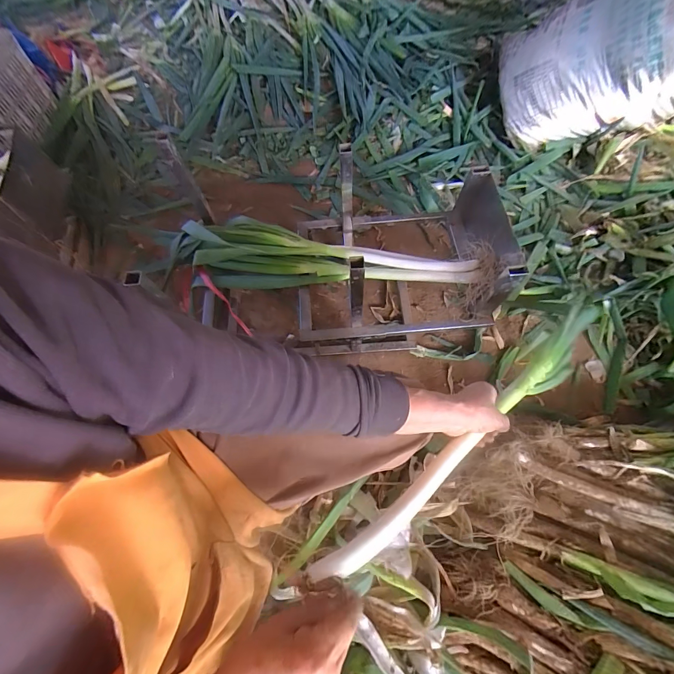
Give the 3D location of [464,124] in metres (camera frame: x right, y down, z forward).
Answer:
(0.485, -0.810, 1.287)

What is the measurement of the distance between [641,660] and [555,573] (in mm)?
143

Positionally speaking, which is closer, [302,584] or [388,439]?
[302,584]

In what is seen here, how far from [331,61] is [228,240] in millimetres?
1146

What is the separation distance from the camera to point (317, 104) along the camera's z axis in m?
1.35

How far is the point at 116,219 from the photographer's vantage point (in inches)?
44.84

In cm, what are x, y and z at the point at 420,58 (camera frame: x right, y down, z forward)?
(34.0, -113.2, 137.0)

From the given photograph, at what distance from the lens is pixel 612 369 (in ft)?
3.02

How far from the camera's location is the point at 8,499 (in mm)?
155

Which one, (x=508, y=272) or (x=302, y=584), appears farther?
(x=508, y=272)

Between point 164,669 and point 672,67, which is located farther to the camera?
point 672,67

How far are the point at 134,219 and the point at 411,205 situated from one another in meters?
0.95

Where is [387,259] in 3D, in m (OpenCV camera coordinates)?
(0.123, -0.188, 0.818)

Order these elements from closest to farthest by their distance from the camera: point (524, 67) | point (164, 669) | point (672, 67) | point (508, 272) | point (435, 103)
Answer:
point (164, 669), point (508, 272), point (672, 67), point (524, 67), point (435, 103)

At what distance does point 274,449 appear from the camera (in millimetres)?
412

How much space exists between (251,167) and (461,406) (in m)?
1.22

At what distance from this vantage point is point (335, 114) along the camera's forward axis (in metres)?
1.32

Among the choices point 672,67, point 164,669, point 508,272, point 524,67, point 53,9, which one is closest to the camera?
point 164,669

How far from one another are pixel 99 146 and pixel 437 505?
5.331 feet

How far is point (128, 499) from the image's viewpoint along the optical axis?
8.69 inches

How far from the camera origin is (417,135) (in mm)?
1250

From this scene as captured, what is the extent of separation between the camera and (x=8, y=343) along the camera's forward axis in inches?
5.84

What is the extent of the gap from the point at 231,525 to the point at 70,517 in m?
0.26
